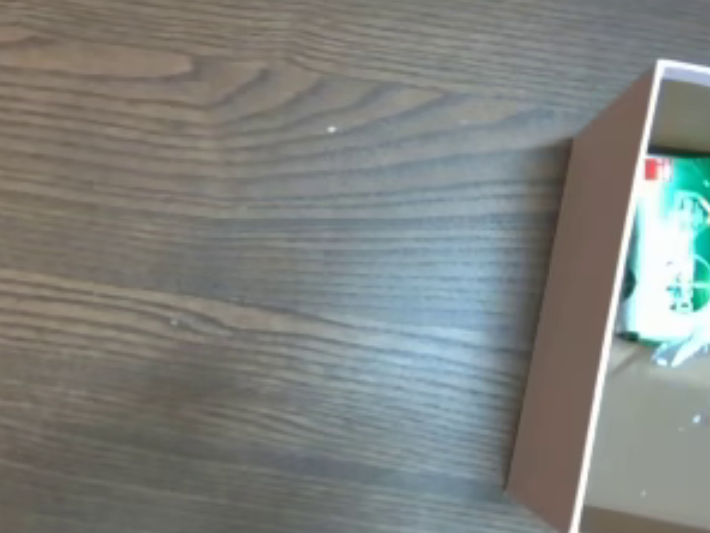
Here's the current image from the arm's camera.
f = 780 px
i need the depth for the point at (334, 214) Answer: About 39.8cm
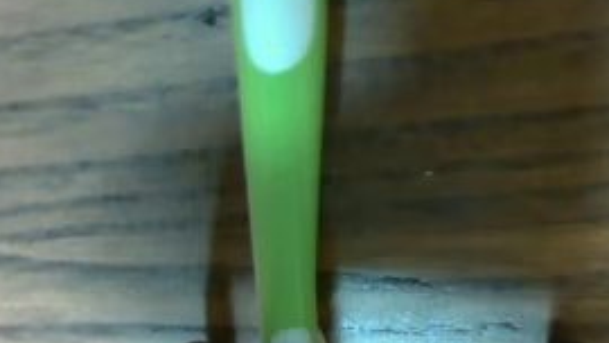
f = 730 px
i need the depth for the point at (587, 267) Answer: About 8.9cm
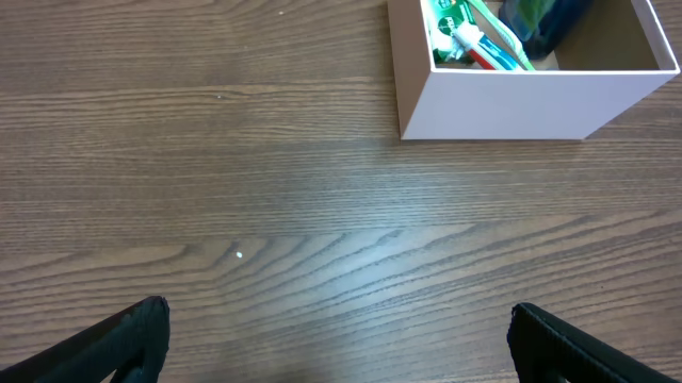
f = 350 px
i need the depth for the point at (61, 206) Answer: About 29.9cm
